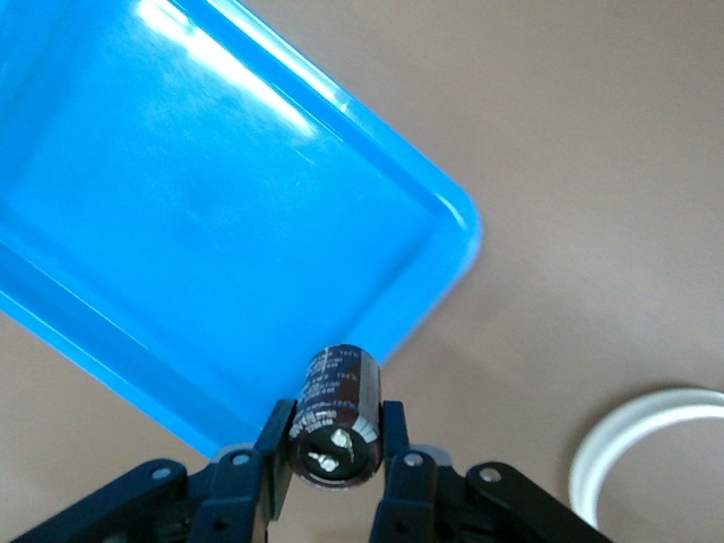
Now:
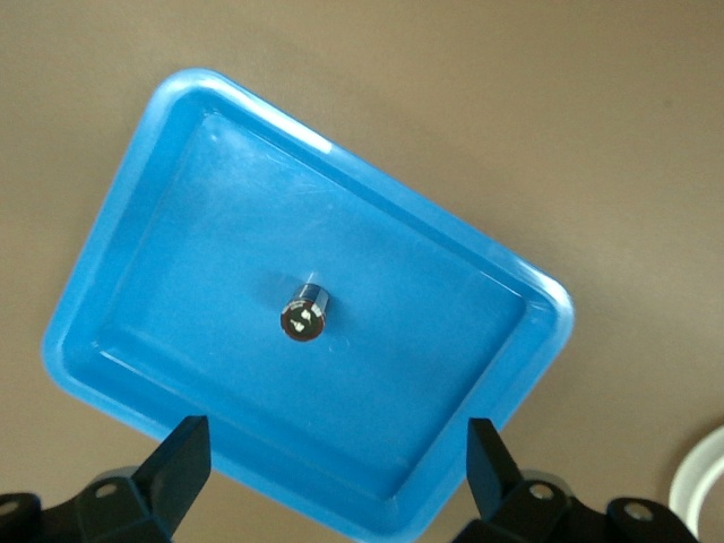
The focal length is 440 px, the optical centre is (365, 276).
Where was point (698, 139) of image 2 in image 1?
[645, 60]
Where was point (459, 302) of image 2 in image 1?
[361, 211]
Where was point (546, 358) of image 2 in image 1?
[443, 280]
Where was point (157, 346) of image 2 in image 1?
[29, 216]
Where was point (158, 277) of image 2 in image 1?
[36, 136]
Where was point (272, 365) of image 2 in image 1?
[151, 256]
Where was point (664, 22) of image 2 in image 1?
out of view
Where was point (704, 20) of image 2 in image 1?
out of view
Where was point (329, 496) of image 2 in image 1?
[195, 410]
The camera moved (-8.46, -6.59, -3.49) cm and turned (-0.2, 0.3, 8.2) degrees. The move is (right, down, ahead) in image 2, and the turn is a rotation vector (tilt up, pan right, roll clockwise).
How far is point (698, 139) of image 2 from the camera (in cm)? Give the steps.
In image 1: (645, 60)
Lens distortion: small
With the camera's turn undone = (645, 60) rotated by (0.2, -0.3, -8.2) degrees = (609, 21)
Shift in y = 21 − 139 = -118 px
Pixels from centre = 21 − 276 = -255 px
Depth = (focal length × move down − pixels from centre × move ahead) ÷ shift = (440 × (-6.59) − (-255) × (-3.49)) ÷ (-118) = (-2899.6 − 889.95) ÷ (-118) = -3789.55 ÷ (-118) = 32.1 cm
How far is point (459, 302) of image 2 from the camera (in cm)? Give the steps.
In image 1: (361, 211)
Lens distortion: small
With the camera's turn undone = (361, 211) rotated by (0.2, -0.3, -8.2) degrees = (349, 211)
Shift in x = 349 − 459 = -110 px
Pixels from centre = 349 − 365 = -16 px
Depth = (focal length × move right − pixels from centre × move ahead) ÷ shift = (440 × (-8.46) − (-16) × (-3.49)) ÷ (-110) = (-3722.4 − 55.84) ÷ (-110) = -3778.24 ÷ (-110) = 34.3 cm
